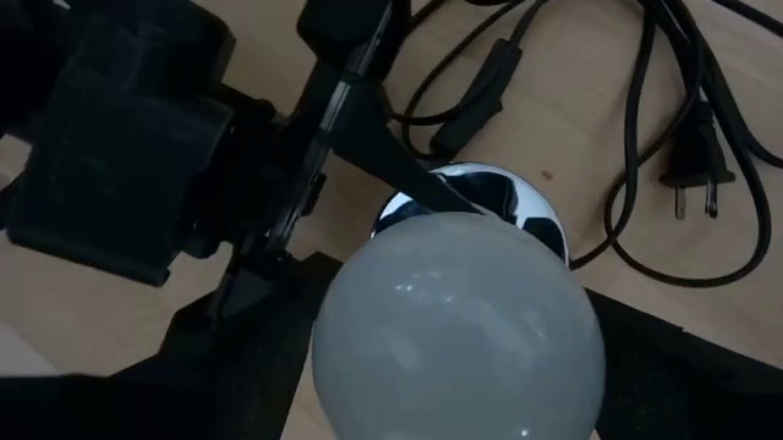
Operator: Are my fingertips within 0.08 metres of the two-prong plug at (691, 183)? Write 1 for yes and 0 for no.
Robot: 0
